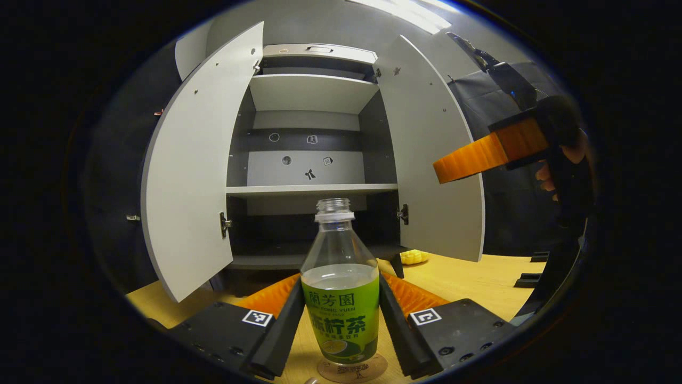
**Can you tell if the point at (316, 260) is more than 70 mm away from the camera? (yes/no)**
Yes

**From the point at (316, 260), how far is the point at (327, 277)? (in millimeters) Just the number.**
16

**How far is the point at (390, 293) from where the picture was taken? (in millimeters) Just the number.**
98

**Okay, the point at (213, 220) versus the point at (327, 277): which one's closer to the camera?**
point at (327, 277)

